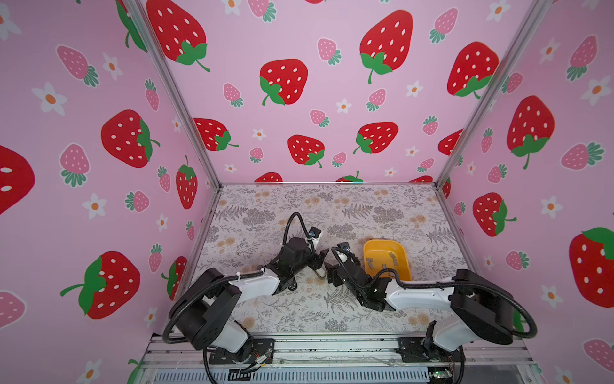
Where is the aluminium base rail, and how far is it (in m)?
(369, 359), 0.743 m
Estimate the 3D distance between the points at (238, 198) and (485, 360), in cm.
115.5
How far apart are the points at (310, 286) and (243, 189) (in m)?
0.62
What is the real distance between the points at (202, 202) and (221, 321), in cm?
85.7
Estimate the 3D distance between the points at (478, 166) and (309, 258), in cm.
82.6
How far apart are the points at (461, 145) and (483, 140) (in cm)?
10.3
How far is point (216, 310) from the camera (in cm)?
44.6
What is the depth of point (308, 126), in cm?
101.8
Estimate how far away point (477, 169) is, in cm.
100.1
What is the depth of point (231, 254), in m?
0.98
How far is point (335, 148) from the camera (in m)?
1.11
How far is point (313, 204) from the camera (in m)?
1.15
